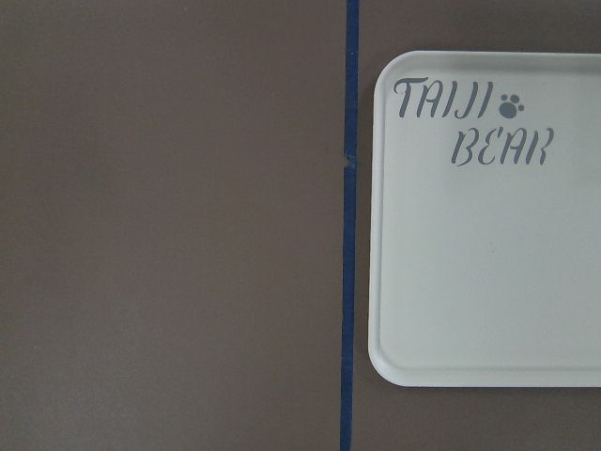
- What is the Euclidean distance between point (318, 51) and point (169, 182) (centimetres)? Roughly is fine. Number only.
= 16
- Can you tell how far point (226, 121) is from the camera (centimetres)? Roughly is fine. Number only.
= 35
- How distant is point (579, 338) from point (269, 310) (centimetres)? Roughly is fine. Number only.
= 26
- What's the distance to point (521, 170) from the camera position (centimetres)? Roughly is fine. Number only.
= 35
- does point (269, 310) sit further than 50 cm away from the lens
Write 1 for yes and 0 for no.
= 0
- So how far is point (226, 121) from point (363, 402) (centimetres)? Roughly is fine. Number only.
= 26
- please estimate depth for point (579, 338)
Report lengths in centimetres. Roughly is fine. Number only.
= 36
